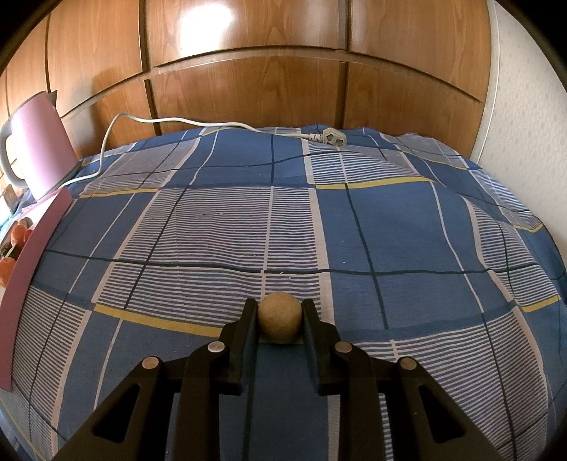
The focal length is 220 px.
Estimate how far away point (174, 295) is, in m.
0.129
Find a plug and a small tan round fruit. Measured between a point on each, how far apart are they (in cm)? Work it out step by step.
Plug: at (331, 137), depth ≈ 27.3 cm
Small tan round fruit: at (279, 321), depth ≈ 10.2 cm
Difference across the image ≈ 20.4 cm
Depth difference = 27.3 - 10.2 = 17.1 cm
Distance = √(difference across the image² + depth difference²) = √(20.4² + 17.1²) = 26.6 cm
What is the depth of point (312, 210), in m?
0.188
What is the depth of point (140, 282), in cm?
13.4
